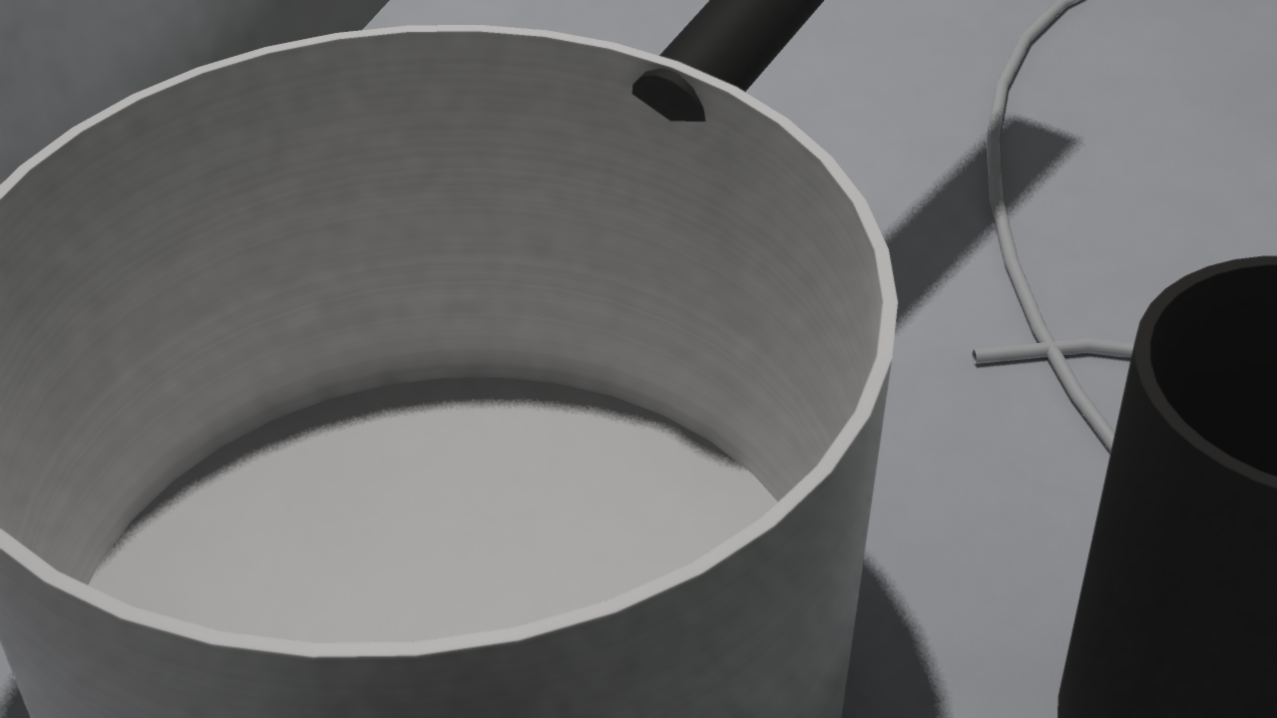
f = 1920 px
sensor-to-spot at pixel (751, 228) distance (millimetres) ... 464
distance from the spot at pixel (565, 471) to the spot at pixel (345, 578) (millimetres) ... 66
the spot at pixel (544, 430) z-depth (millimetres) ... 524
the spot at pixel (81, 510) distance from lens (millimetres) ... 475
